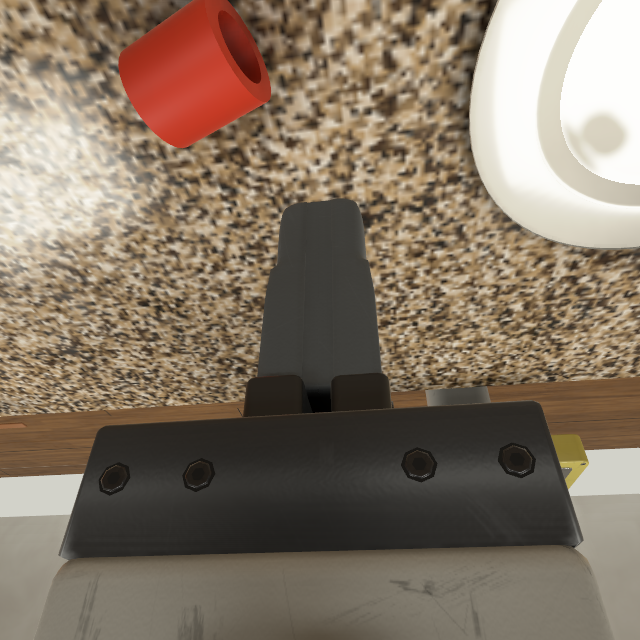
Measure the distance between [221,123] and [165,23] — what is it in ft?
0.155

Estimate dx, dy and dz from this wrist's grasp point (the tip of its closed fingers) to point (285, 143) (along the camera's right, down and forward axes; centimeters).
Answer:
(-2.2, -8.4, 16.6)

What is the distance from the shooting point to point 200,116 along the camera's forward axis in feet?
0.745

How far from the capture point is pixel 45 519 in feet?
13.418

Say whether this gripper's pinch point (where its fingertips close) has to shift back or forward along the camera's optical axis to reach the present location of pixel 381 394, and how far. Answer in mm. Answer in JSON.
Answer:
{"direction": "back", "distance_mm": 45}

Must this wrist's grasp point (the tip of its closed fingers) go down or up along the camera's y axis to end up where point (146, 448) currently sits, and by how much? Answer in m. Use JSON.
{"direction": "down", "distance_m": 0.045}

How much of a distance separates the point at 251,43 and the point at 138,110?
0.068 meters

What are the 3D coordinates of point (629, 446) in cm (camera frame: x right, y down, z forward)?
(189.8, 77.6, 290.3)

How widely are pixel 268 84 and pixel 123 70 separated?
70mm

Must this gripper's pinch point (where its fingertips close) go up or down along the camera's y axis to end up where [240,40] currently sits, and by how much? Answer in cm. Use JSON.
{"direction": "up", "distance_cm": 11.5}

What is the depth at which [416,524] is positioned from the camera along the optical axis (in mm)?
61

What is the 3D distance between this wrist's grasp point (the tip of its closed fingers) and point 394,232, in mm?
232

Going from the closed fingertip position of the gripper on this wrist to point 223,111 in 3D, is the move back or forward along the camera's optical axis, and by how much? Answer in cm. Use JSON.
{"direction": "forward", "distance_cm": 9.9}

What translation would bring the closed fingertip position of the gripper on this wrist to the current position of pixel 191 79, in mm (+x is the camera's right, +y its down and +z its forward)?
(-59, -82, 85)

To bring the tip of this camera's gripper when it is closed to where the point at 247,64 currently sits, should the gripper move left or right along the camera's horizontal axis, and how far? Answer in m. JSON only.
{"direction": "left", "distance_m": 0.038}

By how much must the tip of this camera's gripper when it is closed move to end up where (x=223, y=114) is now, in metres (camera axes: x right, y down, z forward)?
(-0.048, -0.074, 0.101)

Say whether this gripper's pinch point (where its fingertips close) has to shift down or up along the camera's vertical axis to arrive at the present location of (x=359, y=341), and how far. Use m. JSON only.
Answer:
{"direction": "down", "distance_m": 0.030}

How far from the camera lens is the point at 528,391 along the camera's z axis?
7.817ft

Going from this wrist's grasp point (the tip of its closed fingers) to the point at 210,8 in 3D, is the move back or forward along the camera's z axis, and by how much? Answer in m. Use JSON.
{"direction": "forward", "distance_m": 0.080}

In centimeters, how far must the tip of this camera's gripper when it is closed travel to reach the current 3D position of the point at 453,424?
7.5
